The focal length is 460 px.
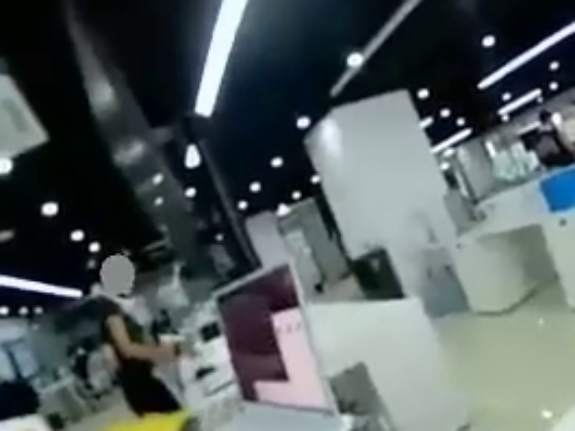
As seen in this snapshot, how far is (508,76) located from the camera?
461.5 cm

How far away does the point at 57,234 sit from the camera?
5030 millimetres

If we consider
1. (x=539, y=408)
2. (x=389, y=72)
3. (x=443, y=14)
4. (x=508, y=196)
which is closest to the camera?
(x=539, y=408)

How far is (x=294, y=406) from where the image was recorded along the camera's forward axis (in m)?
0.664

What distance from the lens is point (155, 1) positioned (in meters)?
2.444

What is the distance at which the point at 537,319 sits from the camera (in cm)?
286.6

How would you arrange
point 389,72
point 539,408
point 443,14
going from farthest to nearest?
point 389,72 > point 443,14 > point 539,408

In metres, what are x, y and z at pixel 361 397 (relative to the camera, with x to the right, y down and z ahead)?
(0.323, 0.877, 2.043)

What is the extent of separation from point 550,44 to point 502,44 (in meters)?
0.569

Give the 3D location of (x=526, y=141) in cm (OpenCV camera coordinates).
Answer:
(251.6, -81.4, 432.8)

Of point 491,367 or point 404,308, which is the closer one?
point 404,308

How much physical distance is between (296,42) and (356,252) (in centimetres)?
247.4

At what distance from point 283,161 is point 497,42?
9.810 feet

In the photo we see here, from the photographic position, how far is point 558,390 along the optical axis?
1.804 metres

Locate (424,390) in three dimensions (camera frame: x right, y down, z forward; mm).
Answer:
(615, 838, 1963)

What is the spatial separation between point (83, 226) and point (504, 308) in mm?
4628

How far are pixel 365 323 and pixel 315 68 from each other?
2.697 m

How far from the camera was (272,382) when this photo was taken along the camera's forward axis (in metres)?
0.717

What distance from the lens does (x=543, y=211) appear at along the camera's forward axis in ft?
9.012

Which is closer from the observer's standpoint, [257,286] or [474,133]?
[257,286]

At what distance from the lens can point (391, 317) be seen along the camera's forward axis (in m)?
2.001

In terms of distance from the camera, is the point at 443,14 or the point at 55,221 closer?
the point at 443,14

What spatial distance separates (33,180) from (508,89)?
5.087 metres
